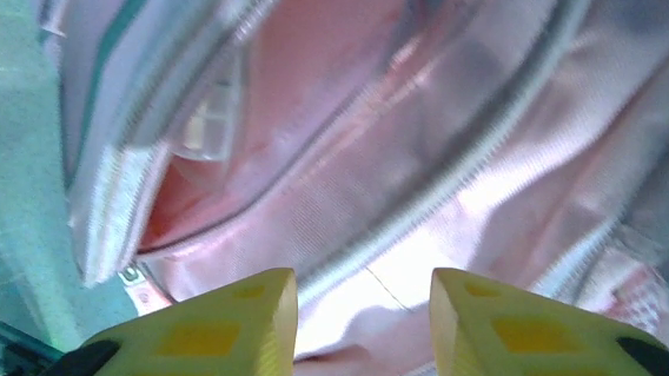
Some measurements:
axial distance tip to the backpack @ (262, 94): 3.1 in
gripper-frame in-plane end effector move to the backpack @ (262, 94): left 1.4 in, up 0.4 in
